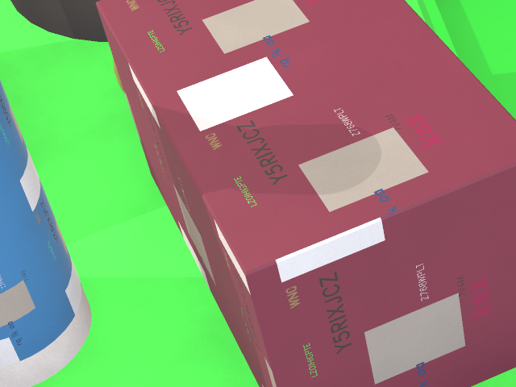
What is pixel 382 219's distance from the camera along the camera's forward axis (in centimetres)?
40.8

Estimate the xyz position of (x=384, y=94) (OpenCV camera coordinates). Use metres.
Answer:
(0.043, -0.034, 0.453)

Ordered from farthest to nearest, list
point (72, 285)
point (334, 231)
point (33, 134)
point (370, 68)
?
point (33, 134)
point (72, 285)
point (370, 68)
point (334, 231)

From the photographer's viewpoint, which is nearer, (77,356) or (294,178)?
(294,178)

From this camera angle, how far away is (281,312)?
1.365 feet

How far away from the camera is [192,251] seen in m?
0.543

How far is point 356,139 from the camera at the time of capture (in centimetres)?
43.8

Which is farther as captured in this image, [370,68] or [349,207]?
[370,68]

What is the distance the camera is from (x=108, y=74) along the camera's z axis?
66.2cm

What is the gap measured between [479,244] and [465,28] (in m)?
0.221

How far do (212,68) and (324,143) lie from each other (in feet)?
0.216

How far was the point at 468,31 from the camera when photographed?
0.626m

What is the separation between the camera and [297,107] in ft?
1.500

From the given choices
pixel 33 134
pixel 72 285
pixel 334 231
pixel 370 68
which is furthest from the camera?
pixel 33 134

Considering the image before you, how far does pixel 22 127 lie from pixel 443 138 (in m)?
0.275

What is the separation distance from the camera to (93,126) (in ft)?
2.072

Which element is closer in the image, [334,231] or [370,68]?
[334,231]

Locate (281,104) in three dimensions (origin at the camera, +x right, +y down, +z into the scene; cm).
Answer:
(0.8, -3.1, 46.0)

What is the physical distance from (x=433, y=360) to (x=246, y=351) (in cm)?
7.2

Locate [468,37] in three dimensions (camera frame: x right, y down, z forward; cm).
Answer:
(9.9, -7.3, 62.2)

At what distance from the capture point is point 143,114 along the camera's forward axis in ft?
1.708

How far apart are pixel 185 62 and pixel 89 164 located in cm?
13.5
